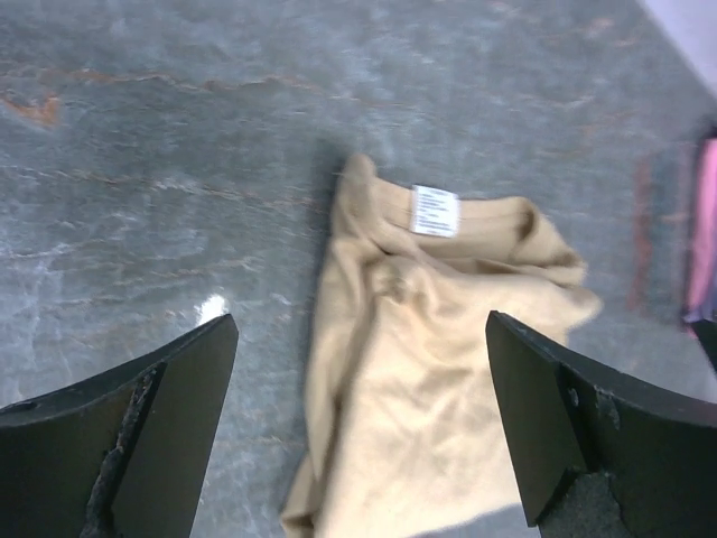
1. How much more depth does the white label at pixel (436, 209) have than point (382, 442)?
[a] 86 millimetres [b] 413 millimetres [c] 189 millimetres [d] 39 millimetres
[d]
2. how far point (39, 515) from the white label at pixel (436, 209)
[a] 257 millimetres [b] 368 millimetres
[a]
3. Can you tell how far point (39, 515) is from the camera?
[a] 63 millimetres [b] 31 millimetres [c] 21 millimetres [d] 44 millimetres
[a]
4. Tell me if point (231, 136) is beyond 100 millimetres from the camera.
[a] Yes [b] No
[a]
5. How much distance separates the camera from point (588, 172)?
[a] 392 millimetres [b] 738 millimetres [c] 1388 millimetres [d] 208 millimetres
[a]
